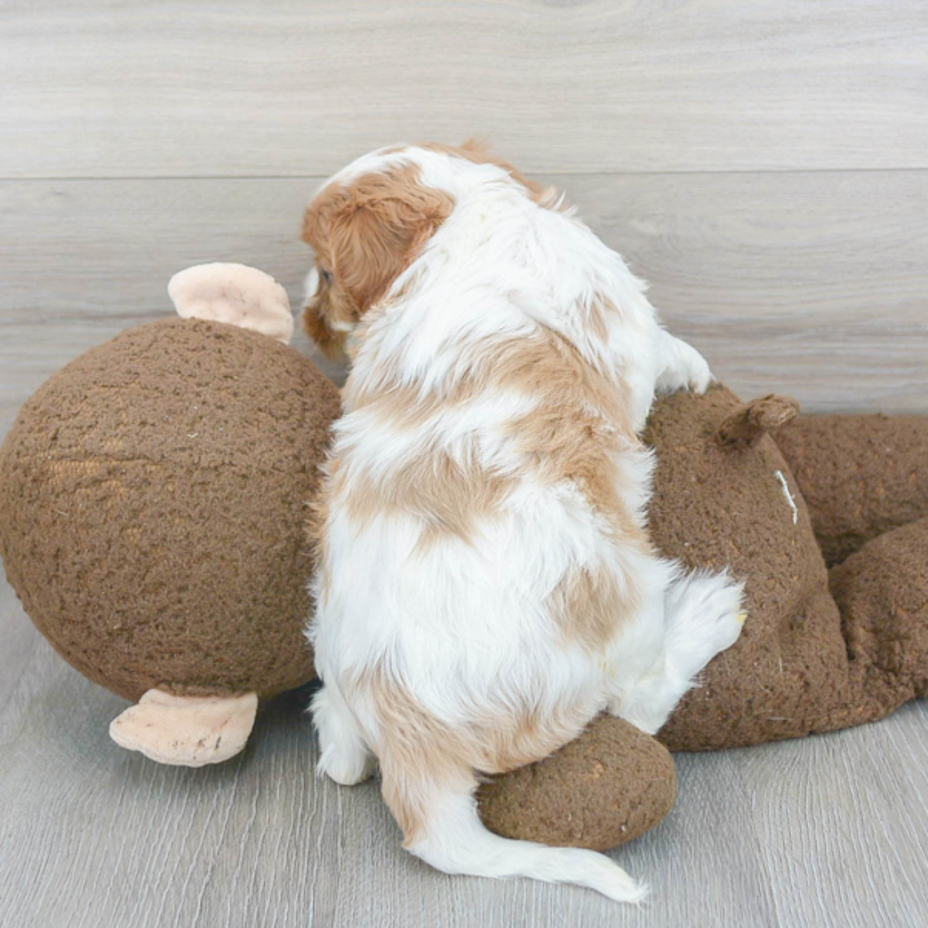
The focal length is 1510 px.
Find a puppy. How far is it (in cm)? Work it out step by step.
Pixel: (487, 497)
Edge pixels: (463, 151), (518, 873)
Apparent span = √((518 - 463)² + (873 - 151)²) = 724 px
Physical span ≈ 27.0 cm
Distance = focal length × physical span / apparent span = 1510 × 27.0 / 724 = 56.3 cm
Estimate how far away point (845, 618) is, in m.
0.662
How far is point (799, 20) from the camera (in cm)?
67.7
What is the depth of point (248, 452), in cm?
59.1
